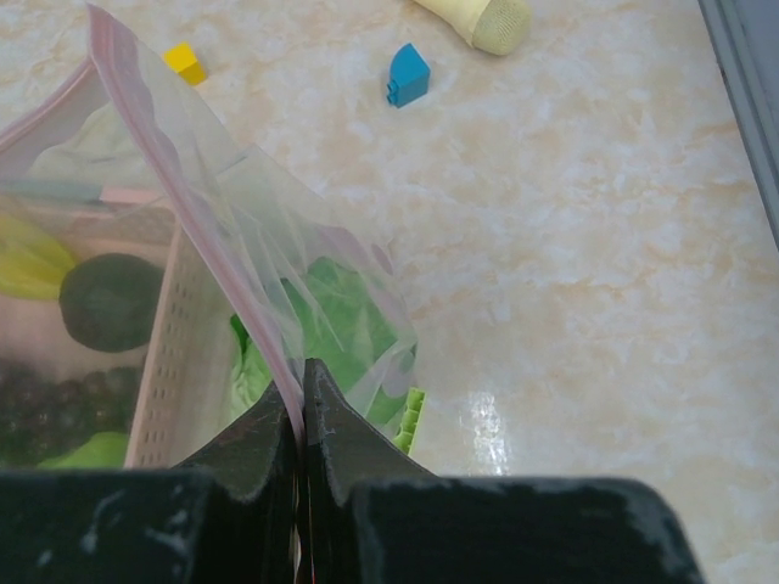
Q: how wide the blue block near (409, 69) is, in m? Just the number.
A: 0.031
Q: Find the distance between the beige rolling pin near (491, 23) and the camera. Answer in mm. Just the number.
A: 415
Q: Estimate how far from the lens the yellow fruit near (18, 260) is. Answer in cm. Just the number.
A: 42.3
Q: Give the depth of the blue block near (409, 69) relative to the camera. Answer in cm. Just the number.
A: 42.0
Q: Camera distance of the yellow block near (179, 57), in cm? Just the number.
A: 45.3
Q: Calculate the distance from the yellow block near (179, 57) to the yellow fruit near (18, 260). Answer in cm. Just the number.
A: 21.8
